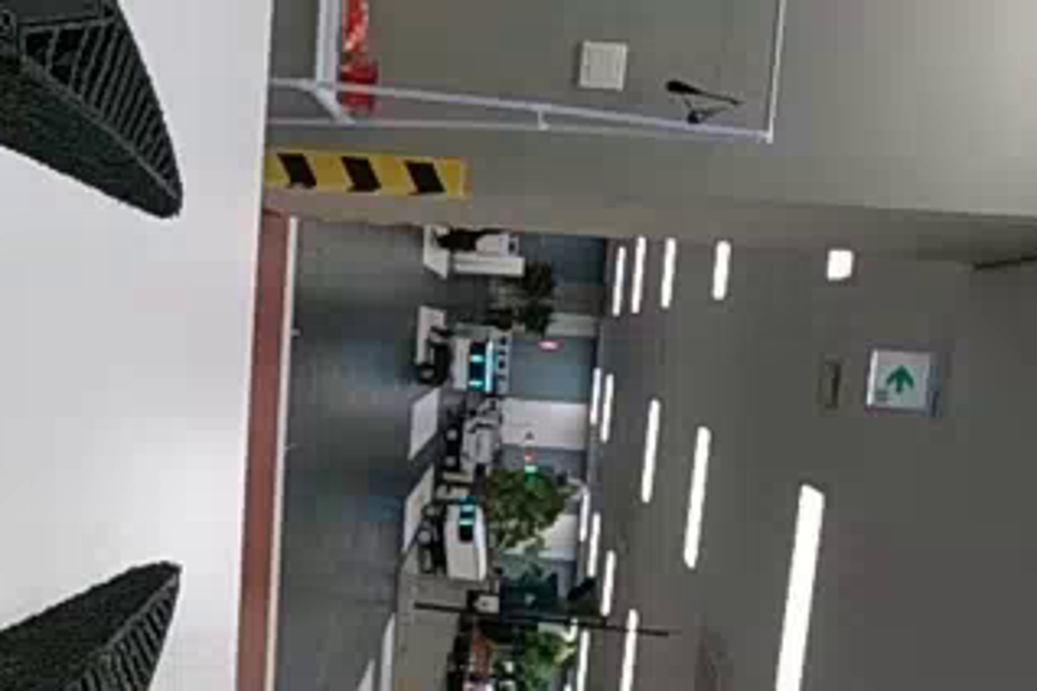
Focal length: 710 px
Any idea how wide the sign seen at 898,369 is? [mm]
It measures about 251 mm.
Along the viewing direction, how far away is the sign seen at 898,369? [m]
That's 2.813 m.
